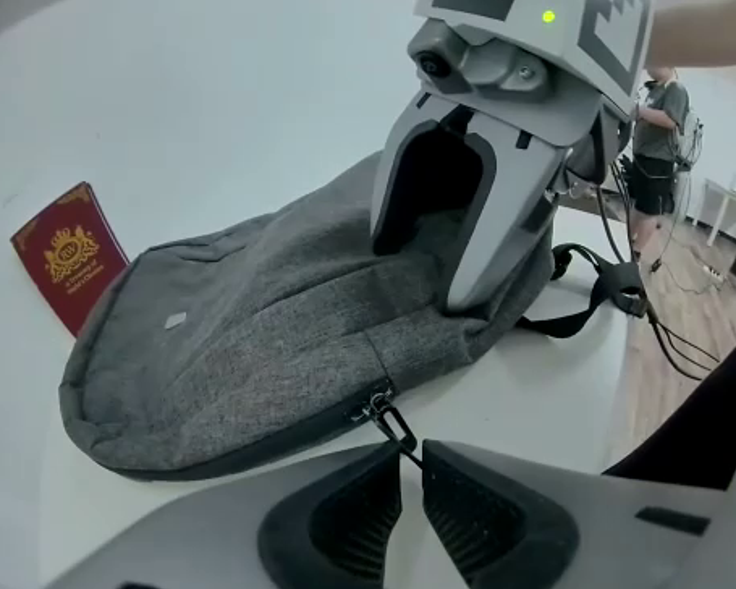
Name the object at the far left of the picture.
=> It is a dark red booklet with a gold emblem, resembling a passport.
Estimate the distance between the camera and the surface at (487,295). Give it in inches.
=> 4.7 inches.
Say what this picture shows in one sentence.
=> Two grippers are handling a grey backpack on a white table, with a dark red booklet beside it.
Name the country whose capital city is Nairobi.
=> Kenya
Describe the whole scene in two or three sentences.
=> A grey fabric backpack lies on a white table, with a dark red booklet bearing a gold emblem partly under its edge. One gripper reaches over the bag from above, while the jaws of another at the bottom of the picture are by the bag's zipper pull. In the background on the right, a person in a dark shirt and black shorts stands on a wooden floor near some cables.
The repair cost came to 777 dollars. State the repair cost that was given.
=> 777 dollars
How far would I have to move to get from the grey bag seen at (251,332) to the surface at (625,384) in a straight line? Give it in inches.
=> 8.8 inches.
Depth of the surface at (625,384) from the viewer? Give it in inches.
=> 3.7 inches.
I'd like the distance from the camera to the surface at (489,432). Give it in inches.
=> 3.9 inches.
